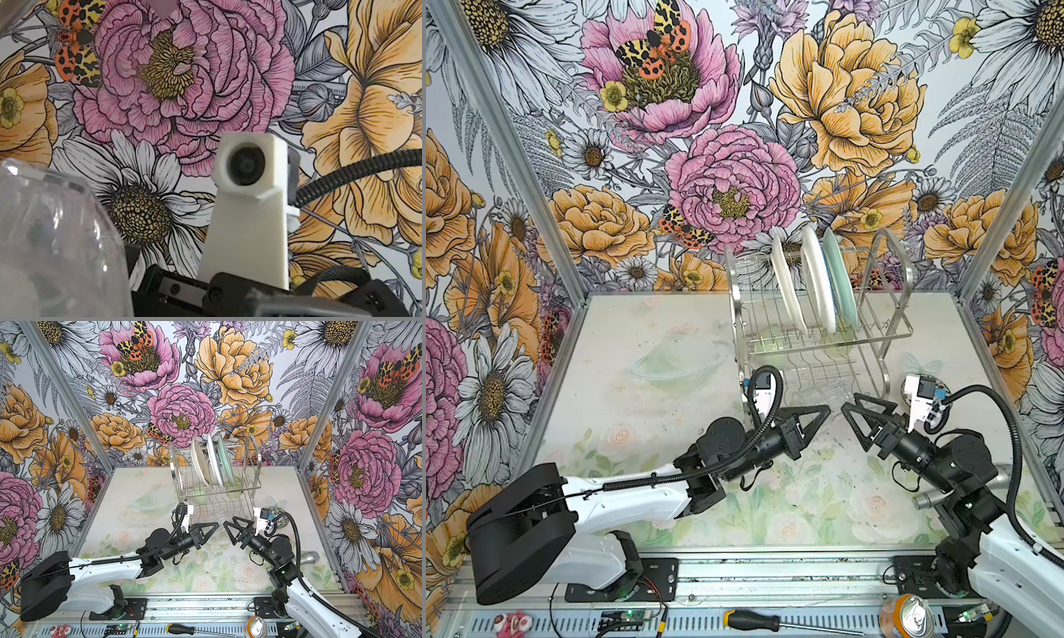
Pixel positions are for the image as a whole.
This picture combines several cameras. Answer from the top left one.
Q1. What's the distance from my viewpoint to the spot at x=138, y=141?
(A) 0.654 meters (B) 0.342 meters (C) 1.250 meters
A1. (A)

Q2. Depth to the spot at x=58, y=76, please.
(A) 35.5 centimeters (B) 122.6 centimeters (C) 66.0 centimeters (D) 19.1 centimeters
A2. (C)

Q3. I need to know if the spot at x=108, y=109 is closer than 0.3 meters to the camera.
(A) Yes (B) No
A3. (B)

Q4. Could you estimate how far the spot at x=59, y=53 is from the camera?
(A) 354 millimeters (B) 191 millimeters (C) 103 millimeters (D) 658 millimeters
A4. (D)

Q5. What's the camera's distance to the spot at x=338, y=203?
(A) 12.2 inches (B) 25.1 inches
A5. (B)

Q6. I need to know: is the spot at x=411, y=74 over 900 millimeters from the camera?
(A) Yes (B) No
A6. (B)

